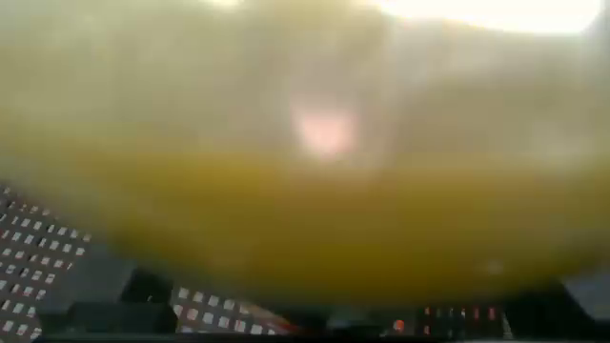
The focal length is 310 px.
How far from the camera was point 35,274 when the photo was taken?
23.4 centimetres

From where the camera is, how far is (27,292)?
0.757 ft

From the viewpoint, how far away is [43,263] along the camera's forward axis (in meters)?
0.238
